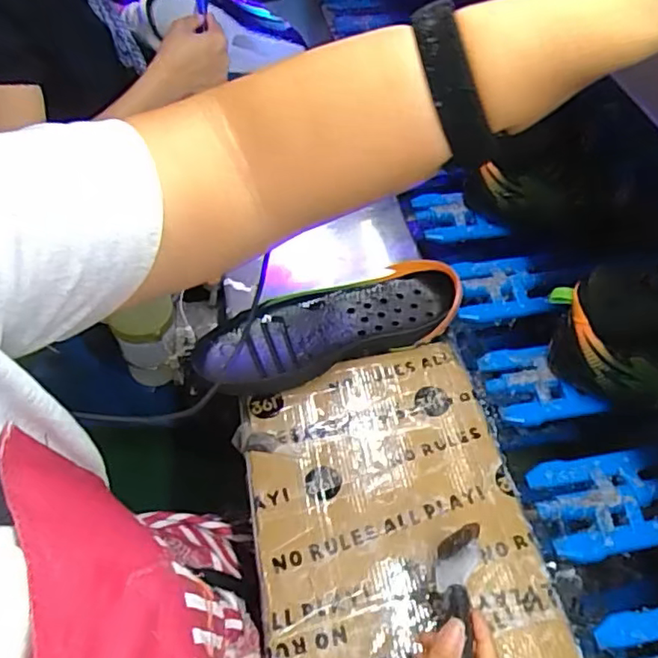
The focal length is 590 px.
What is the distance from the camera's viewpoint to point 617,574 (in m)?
0.67

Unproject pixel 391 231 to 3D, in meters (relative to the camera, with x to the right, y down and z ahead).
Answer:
(0.079, -0.124, 0.744)

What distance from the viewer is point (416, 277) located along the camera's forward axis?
0.64 metres

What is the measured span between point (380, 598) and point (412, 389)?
200 millimetres

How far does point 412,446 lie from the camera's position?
552 millimetres

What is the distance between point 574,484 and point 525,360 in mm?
148

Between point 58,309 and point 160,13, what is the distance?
0.65 metres

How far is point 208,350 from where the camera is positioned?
1.930 ft

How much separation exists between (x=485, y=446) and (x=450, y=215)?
14.26 inches

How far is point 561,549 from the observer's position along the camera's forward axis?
53.6cm

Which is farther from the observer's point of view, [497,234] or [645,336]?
[497,234]

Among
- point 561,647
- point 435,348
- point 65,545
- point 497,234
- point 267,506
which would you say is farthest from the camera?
point 497,234

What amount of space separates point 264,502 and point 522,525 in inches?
8.87

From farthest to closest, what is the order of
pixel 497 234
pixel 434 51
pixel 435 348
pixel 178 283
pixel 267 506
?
pixel 497 234, pixel 435 348, pixel 267 506, pixel 178 283, pixel 434 51

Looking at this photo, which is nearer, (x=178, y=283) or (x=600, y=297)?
(x=178, y=283)

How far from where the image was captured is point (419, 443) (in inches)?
21.78

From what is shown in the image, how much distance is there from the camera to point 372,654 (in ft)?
1.46

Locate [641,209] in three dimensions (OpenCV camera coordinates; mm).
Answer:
(382, -146, 716)

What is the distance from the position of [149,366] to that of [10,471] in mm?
469

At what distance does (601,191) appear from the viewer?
2.341ft

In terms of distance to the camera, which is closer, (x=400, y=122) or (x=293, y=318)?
(x=400, y=122)

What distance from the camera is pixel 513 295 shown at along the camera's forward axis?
71.3 cm

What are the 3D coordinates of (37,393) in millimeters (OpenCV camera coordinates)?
(-127, 28, 255)
